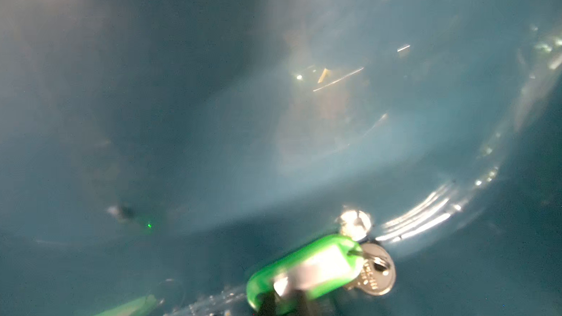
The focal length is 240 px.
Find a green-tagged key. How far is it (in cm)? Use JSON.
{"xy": [325, 265], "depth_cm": 9.5}
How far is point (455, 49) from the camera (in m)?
0.06
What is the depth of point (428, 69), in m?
0.07
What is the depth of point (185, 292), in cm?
9.9
